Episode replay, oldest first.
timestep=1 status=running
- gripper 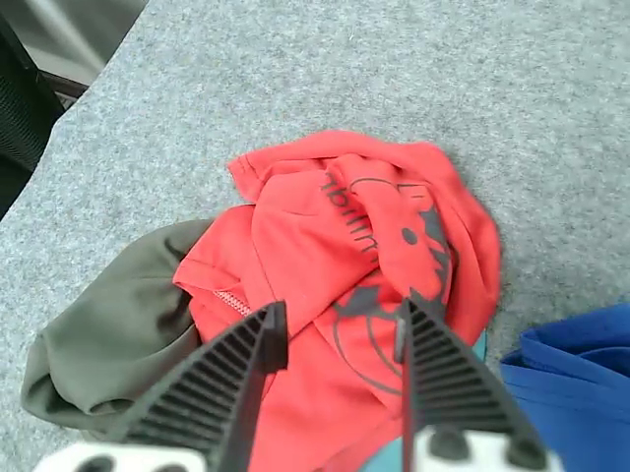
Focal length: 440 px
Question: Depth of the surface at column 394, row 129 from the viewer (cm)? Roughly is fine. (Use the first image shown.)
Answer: about 34 centimeters

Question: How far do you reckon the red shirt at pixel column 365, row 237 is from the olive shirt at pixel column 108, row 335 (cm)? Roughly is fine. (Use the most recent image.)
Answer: about 16 centimeters

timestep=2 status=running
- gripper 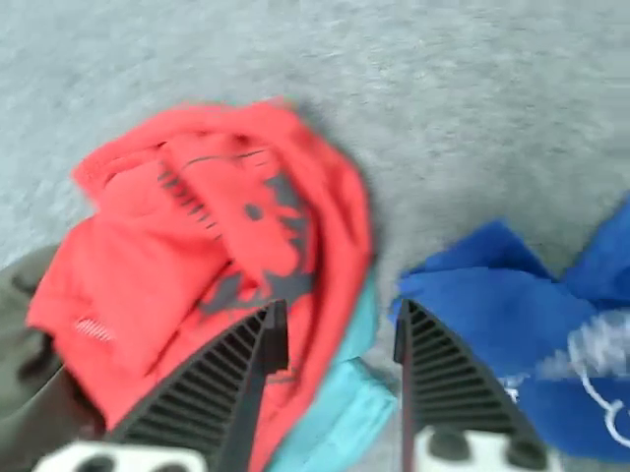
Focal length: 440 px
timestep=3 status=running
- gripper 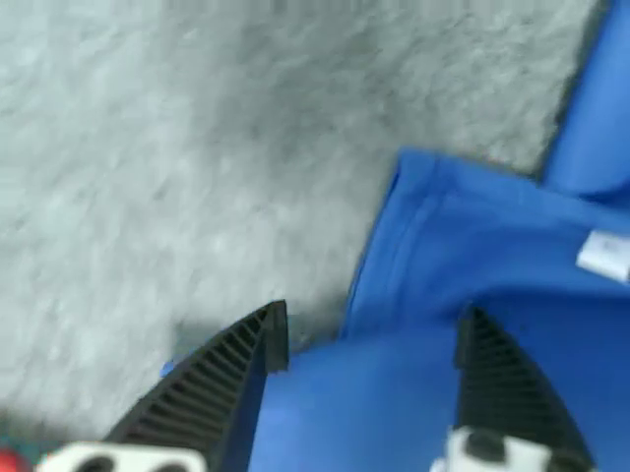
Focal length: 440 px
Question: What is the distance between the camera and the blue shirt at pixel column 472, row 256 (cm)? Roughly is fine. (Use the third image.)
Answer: about 16 centimeters

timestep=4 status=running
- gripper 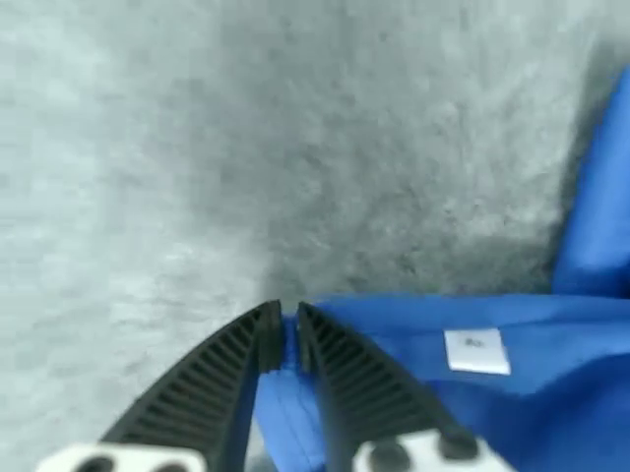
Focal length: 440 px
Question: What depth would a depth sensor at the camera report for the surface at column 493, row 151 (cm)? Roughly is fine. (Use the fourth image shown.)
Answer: about 14 centimeters

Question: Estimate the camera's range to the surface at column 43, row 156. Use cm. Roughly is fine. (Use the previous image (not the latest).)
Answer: about 17 centimeters

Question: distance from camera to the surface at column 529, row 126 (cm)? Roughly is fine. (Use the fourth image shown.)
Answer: about 13 centimeters

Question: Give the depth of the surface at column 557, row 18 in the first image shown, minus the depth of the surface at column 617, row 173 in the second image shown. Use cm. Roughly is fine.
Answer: 8 centimeters

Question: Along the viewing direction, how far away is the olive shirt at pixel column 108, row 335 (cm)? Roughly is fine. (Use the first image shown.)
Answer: about 26 centimeters

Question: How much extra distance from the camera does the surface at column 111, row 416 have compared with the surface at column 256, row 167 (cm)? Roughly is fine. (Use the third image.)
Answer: about 3 centimeters

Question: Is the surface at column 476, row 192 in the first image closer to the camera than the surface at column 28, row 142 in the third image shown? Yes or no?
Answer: no

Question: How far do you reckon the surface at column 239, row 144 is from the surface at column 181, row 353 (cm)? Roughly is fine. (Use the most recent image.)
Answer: about 8 centimeters

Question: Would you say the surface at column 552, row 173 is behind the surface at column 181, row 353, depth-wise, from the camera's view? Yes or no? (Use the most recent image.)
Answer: no

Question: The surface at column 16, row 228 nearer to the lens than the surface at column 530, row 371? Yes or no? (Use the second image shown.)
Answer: no

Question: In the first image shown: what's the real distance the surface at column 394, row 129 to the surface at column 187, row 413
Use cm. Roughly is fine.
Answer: about 30 centimeters

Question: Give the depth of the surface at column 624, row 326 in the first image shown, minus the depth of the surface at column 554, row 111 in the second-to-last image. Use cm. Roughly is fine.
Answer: 9 centimeters

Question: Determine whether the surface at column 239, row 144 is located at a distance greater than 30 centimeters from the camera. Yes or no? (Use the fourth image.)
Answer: no

